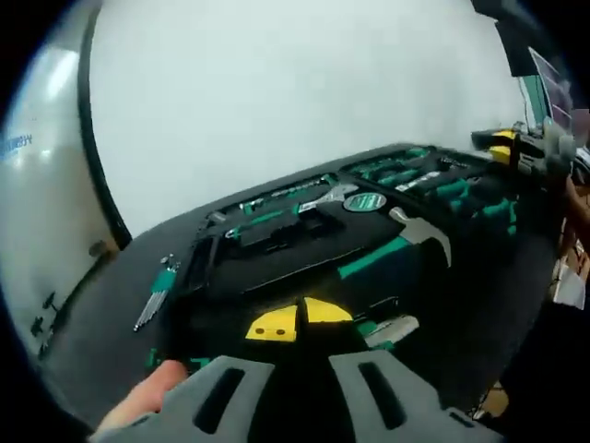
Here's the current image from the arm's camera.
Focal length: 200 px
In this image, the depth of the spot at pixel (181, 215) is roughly 0.596m.
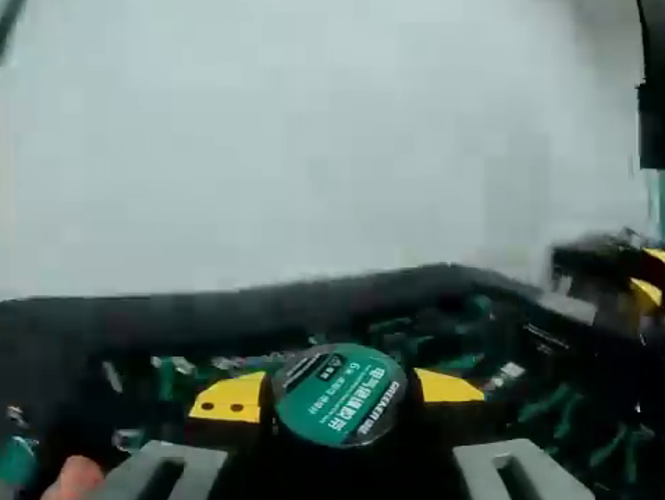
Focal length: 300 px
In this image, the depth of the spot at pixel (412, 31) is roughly 0.566m.
